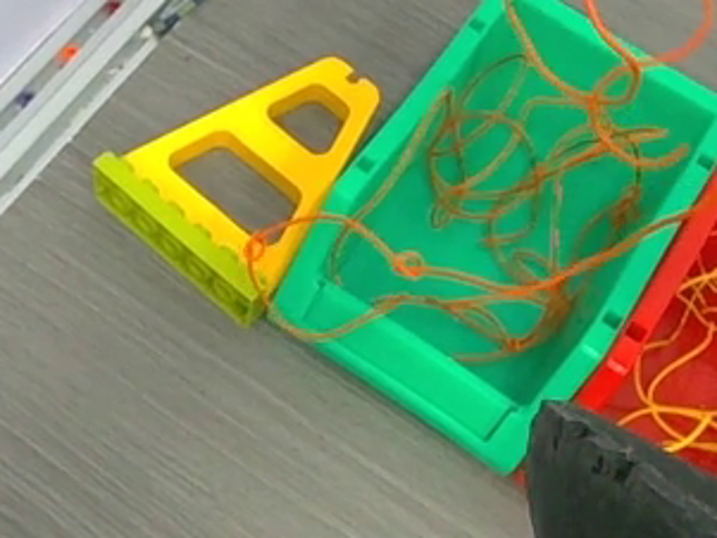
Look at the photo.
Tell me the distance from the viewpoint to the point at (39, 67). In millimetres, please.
Close to 529 mm.

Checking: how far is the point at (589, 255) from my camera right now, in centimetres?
Its depth is about 49.9 cm.

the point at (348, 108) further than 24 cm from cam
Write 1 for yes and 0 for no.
1

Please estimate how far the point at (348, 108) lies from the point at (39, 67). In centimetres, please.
roughly 16.7 cm

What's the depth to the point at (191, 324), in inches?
About 17.9 in.

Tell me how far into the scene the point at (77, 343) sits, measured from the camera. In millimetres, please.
Its depth is about 442 mm.

